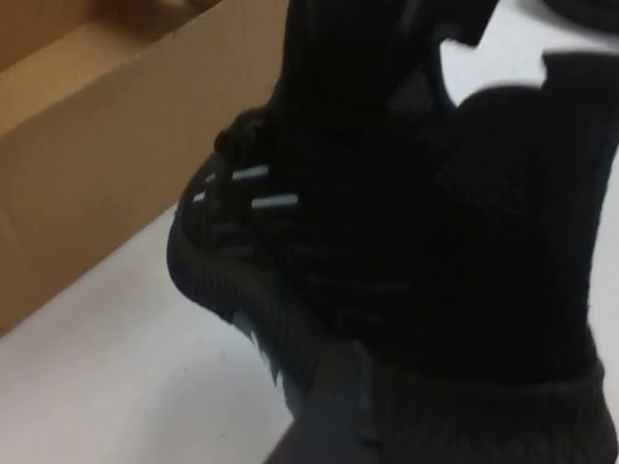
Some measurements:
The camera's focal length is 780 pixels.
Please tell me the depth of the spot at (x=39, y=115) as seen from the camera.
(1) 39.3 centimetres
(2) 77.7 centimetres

1

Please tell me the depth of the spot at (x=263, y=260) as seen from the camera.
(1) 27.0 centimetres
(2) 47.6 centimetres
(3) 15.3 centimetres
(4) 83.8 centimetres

1

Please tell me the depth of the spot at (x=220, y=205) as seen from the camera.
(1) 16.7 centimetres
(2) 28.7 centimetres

2

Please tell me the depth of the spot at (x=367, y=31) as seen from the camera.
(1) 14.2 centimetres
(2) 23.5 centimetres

2

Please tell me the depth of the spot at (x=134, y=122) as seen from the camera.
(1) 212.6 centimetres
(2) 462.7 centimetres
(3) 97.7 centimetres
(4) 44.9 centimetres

4

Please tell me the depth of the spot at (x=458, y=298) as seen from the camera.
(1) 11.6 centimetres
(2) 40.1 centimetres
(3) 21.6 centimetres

3

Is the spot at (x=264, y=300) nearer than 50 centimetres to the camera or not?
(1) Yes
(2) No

1

